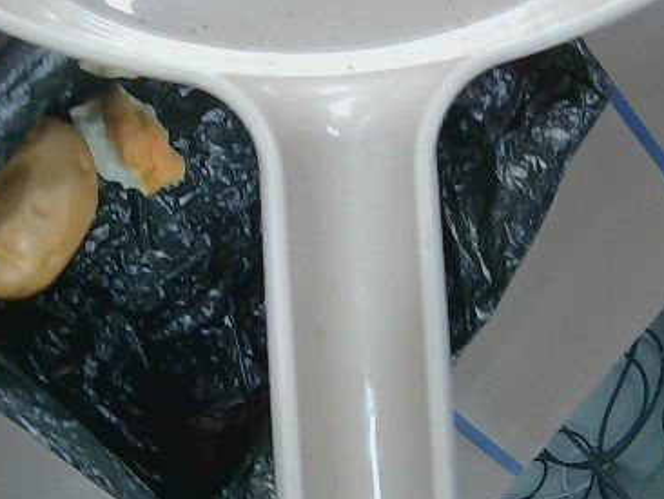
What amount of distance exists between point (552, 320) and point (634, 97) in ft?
0.550

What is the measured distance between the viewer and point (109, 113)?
1.379ft

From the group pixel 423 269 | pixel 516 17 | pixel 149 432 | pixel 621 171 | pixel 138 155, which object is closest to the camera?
pixel 423 269

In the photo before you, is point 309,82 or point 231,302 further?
point 231,302

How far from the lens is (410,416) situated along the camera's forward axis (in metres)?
0.142

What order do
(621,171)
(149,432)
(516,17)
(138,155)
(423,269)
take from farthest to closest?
1. (621,171)
2. (149,432)
3. (138,155)
4. (516,17)
5. (423,269)

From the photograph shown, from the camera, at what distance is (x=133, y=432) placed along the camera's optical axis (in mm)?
468

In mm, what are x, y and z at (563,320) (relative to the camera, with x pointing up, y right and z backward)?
(-53, 171, -631)

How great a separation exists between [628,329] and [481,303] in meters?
0.234

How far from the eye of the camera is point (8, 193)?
38.4 centimetres

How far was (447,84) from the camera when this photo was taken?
14.6cm

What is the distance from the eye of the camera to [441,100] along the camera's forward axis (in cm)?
14.5

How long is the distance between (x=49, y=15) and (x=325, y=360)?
0.086 m

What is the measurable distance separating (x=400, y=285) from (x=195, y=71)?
2.11 inches

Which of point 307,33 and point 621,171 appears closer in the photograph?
point 307,33

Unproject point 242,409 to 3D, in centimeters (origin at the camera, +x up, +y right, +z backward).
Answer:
(-9.6, -5.4, -50.2)

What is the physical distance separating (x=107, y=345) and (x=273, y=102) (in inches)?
13.57

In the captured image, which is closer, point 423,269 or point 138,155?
point 423,269

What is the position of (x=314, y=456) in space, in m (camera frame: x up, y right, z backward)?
(-0.035, -0.003, -0.143)

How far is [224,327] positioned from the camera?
493mm

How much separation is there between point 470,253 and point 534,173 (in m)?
0.056

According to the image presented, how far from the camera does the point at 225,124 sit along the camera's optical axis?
46.6 centimetres

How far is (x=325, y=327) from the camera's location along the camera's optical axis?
0.473 ft
